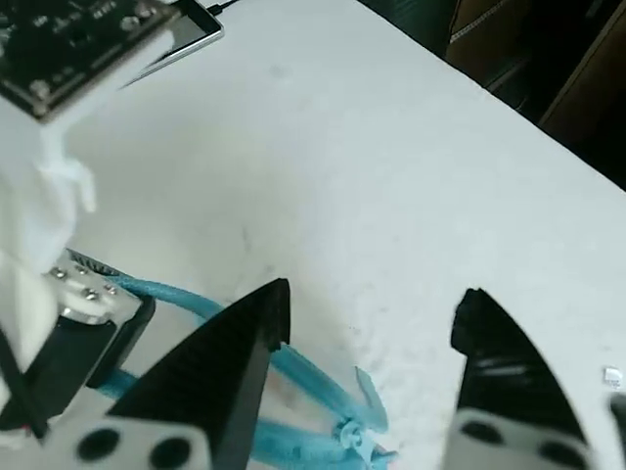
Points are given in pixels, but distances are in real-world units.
(1) Can you estimate how far point (346, 279) is from point (230, 163)?
Solution: Approx. 6.3 inches
(2) Work out whether point (386, 425) or point (332, 157) is the more distant one.
Solution: Point (332, 157)
(3) Check: point (419, 71) nearer than 10 inches to camera?
Solution: No
(4) Say the depth of point (230, 163).
Solution: Approx. 16.6 inches
